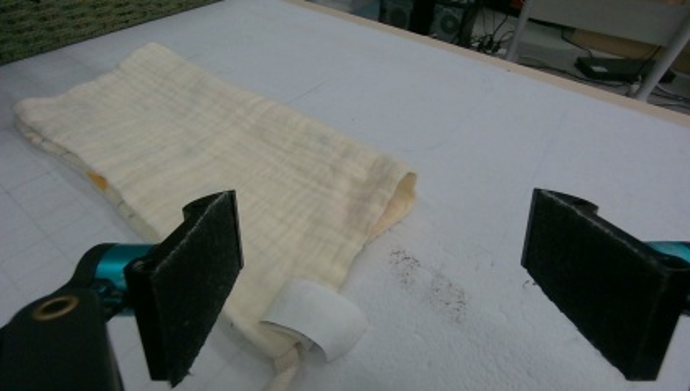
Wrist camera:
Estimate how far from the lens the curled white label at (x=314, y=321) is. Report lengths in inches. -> 6.5 inches
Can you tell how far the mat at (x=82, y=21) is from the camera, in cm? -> 38.4 centimeters
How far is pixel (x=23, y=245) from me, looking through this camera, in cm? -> 20.0 centimeters
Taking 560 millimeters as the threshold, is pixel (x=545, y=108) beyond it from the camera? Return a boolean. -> false
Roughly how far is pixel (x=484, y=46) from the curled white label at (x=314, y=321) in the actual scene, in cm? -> 220.5 centimeters
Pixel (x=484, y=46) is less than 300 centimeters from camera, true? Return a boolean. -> true
